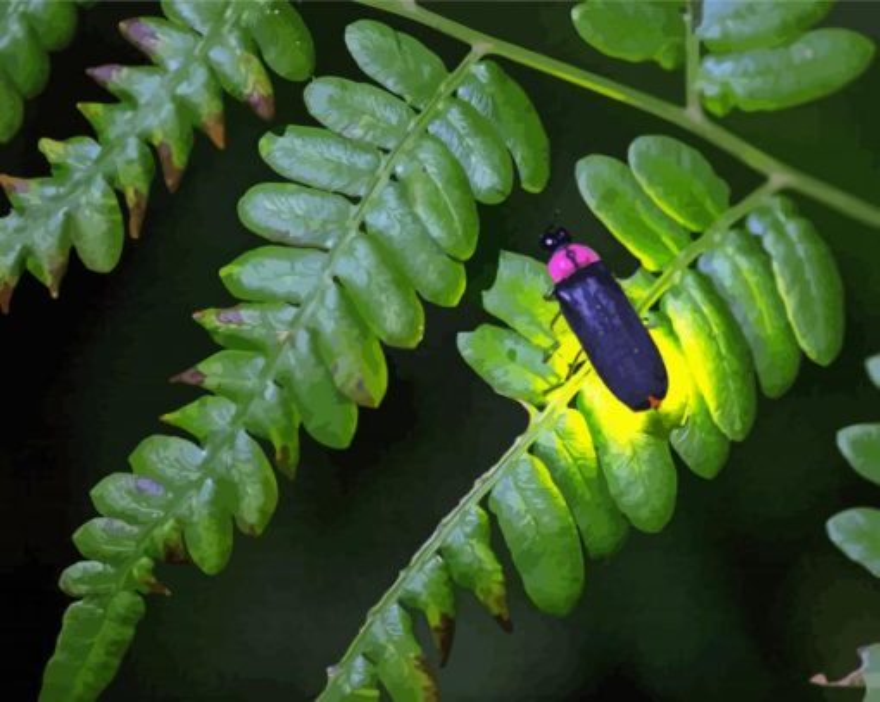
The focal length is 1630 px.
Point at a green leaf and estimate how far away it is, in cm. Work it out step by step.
Pixel: (803, 278)
Endpoints: (772, 199), (834, 357)
Apparent size = √((834 - 772)² + (357 - 199)²) = 170 px
True size ≈ 1.3 cm
Depth = focal length · true size / apparent size = 1630 · 1.3 / 170 = 12.5 cm
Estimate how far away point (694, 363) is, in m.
0.12
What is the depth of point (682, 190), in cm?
12.1
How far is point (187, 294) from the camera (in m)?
0.14
